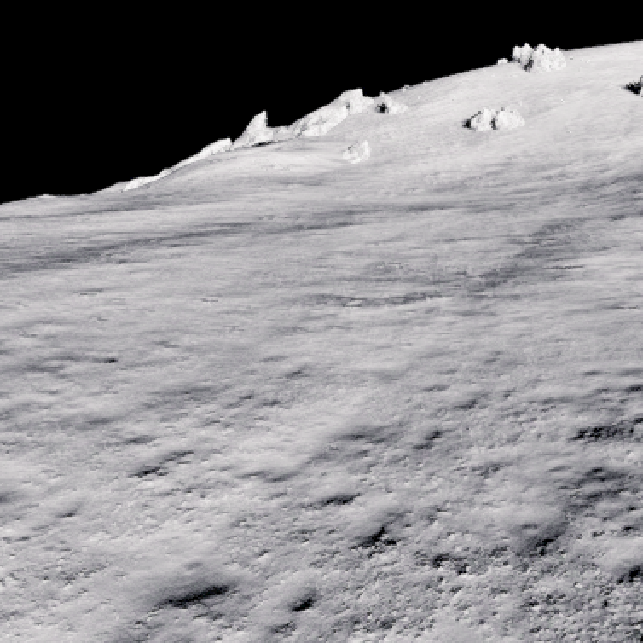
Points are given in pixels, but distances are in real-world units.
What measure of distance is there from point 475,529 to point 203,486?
14.0ft

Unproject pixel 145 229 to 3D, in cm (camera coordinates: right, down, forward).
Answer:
(-1002, -519, 3393)

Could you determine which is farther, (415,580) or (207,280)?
(207,280)

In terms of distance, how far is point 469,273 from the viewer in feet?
65.4

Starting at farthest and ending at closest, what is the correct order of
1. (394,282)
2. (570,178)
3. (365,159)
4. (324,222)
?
(365,159), (570,178), (324,222), (394,282)

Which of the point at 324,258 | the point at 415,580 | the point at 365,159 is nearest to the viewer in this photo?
the point at 415,580

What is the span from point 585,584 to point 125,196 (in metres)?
58.0

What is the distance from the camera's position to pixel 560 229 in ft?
87.8

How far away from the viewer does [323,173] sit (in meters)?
64.4

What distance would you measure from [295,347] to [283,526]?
684 cm

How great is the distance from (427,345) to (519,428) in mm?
4698

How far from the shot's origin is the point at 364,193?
51.4 metres

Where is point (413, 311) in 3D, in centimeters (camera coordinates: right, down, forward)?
(281, -27, 1622)

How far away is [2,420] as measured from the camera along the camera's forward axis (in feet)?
36.7

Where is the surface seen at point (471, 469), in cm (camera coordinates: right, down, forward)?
(238, 235, 822)

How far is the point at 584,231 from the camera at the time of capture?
84.0ft

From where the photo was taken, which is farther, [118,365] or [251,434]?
[118,365]

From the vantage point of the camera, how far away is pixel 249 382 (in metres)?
12.2

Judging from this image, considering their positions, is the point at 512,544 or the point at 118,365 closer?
the point at 512,544

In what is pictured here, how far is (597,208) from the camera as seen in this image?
31.6 meters

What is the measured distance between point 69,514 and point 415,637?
5496 millimetres

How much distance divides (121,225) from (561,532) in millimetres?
34403

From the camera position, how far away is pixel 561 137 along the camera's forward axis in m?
68.1
